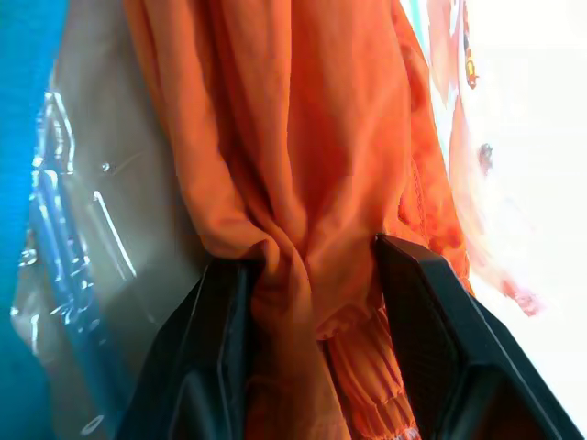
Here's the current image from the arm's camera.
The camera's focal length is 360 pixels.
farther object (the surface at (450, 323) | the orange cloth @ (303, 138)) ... The orange cloth @ (303, 138)
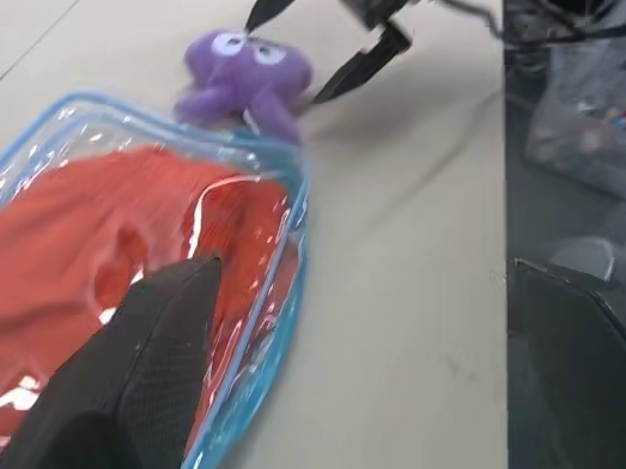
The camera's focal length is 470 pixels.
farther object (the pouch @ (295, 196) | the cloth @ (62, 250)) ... The pouch
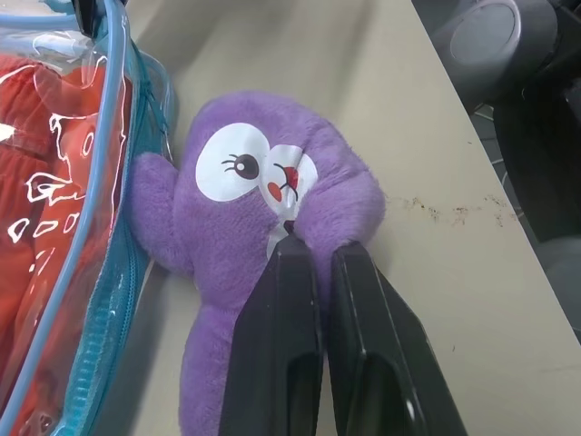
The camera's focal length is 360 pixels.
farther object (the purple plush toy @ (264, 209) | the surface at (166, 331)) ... The surface at (166, 331)
